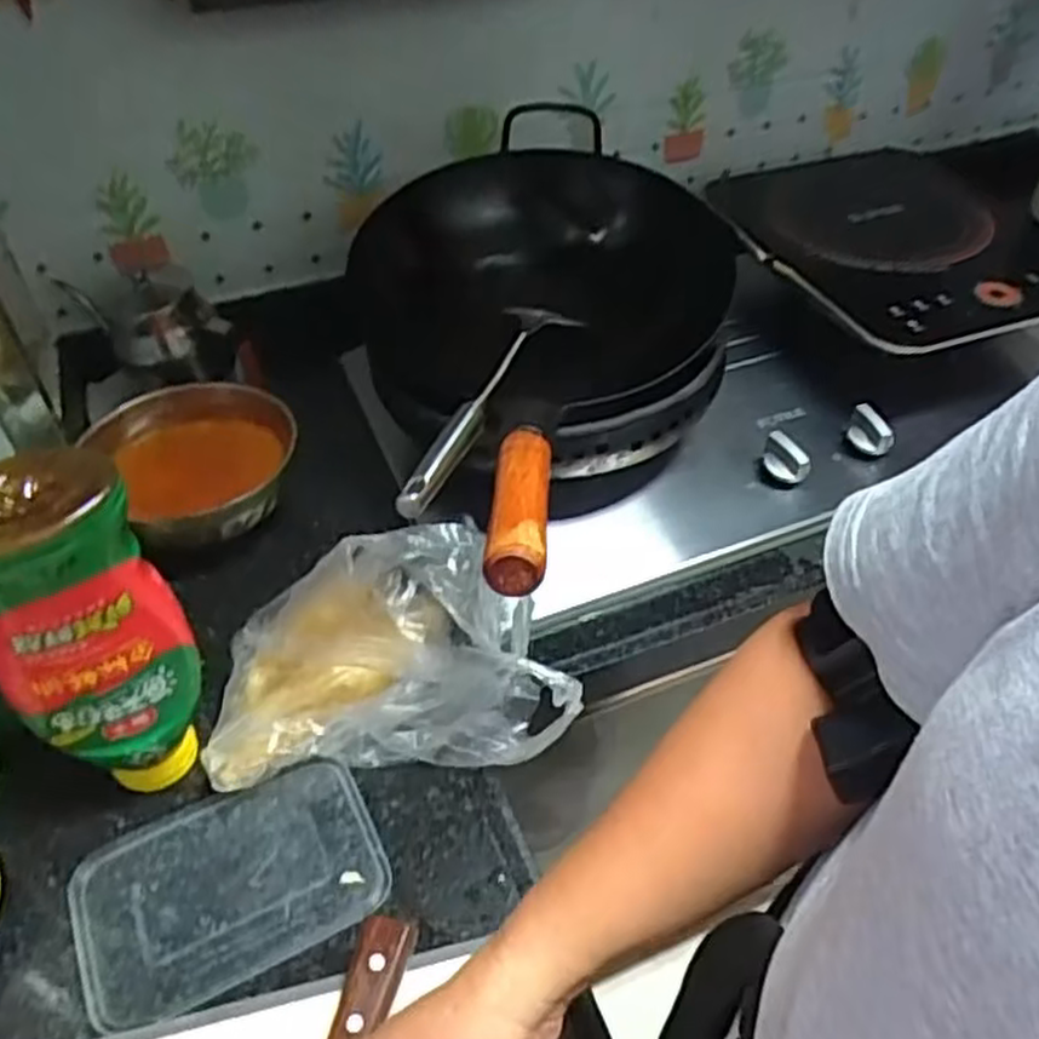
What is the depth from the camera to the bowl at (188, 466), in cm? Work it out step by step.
Opposite edges: (78, 441), (297, 441)
Real span parallel to the image plane ≈ 18.1 cm
Span in pixels = 297 - 78 = 219 px
Focal length ≈ 900 px
Distance from the camera = focal length · real span / span in pixels = 900 · 18.1 / 219 = 74.4 cm
